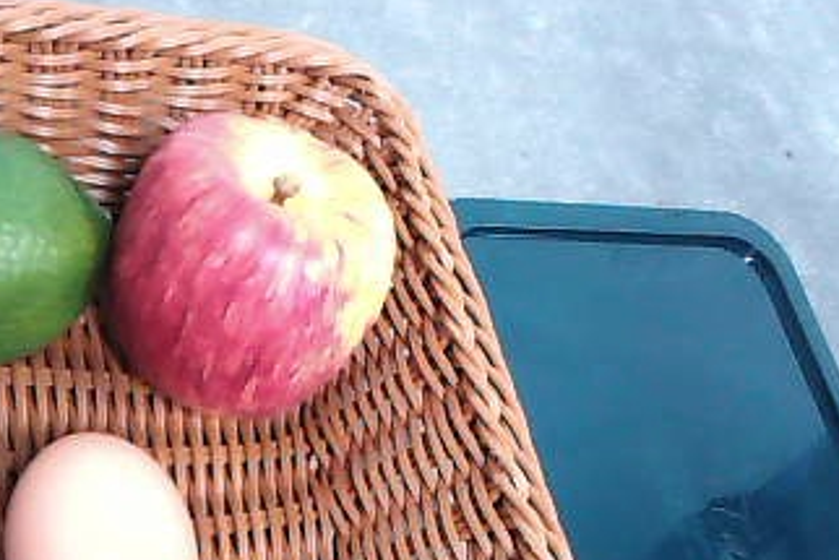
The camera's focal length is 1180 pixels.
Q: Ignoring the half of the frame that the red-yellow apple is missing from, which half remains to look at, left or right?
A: left
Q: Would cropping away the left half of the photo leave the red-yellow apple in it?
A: no
